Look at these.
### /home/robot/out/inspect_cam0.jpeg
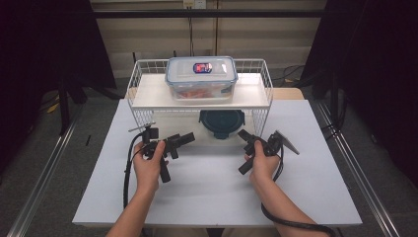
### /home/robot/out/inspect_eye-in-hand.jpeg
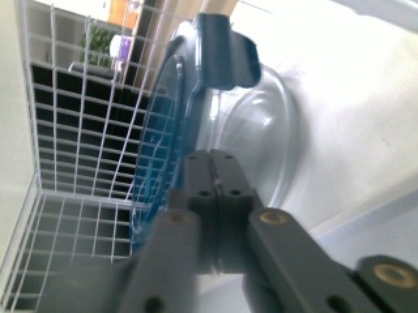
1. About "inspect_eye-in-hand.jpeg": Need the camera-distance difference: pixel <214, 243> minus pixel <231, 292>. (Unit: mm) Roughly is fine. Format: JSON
{"value_mm": -124}
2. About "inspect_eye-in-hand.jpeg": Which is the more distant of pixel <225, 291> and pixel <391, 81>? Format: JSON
{"value": "pixel <225, 291>"}
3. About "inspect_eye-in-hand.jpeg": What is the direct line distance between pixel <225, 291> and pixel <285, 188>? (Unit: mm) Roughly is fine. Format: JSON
{"value_mm": 105}
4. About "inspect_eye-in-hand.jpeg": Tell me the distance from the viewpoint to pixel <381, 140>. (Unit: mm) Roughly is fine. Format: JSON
{"value_mm": 112}
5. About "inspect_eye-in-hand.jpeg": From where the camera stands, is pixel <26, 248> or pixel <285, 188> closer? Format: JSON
{"value": "pixel <285, 188>"}
